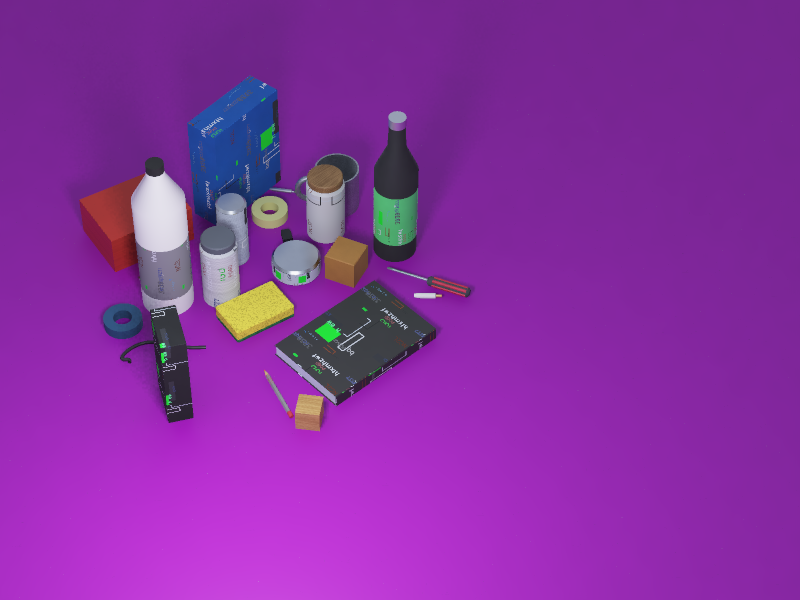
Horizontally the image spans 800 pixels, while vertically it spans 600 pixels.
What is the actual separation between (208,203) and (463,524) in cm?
79.6

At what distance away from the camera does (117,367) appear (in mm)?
3085

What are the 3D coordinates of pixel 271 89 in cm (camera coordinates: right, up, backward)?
(-22.4, 36.7, -325.2)

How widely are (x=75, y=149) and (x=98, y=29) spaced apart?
0.358 metres

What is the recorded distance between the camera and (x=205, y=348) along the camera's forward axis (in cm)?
311.4

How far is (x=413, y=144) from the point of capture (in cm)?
348.1

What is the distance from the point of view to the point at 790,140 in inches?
138.08

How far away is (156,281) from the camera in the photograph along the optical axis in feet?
10.191

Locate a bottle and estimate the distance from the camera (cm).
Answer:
(162,240), 303.7 cm

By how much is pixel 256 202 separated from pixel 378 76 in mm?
438

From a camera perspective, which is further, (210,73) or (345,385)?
(210,73)

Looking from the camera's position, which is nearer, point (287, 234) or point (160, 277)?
point (160, 277)

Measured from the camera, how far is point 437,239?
3.307 meters

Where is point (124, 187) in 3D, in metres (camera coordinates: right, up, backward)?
(-0.484, 0.198, -3.275)

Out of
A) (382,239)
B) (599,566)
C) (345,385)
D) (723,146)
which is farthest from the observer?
(723,146)

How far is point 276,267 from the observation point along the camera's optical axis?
320.8 cm

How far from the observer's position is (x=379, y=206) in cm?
318.6

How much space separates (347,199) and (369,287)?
204 millimetres
